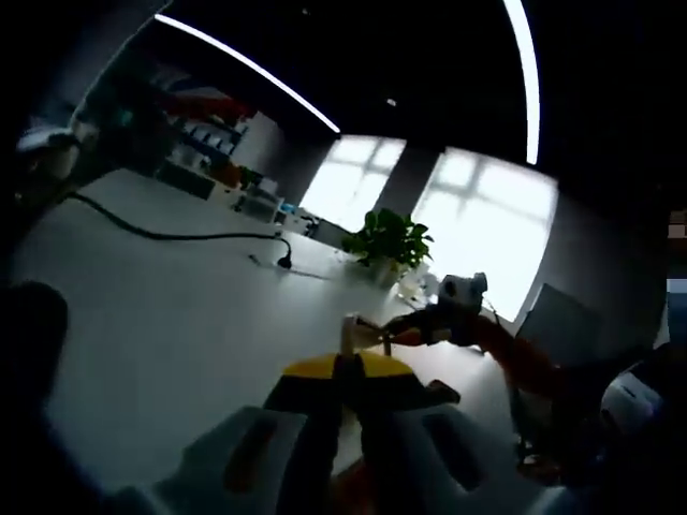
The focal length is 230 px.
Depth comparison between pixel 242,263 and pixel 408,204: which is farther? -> Pixel 408,204.
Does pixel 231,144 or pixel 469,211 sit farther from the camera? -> Pixel 231,144.
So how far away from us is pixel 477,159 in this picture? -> 7.8 feet.
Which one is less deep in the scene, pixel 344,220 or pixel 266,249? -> Pixel 266,249.
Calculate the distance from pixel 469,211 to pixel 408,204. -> 2.6 feet.
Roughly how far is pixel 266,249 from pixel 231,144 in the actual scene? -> 14.1 feet.
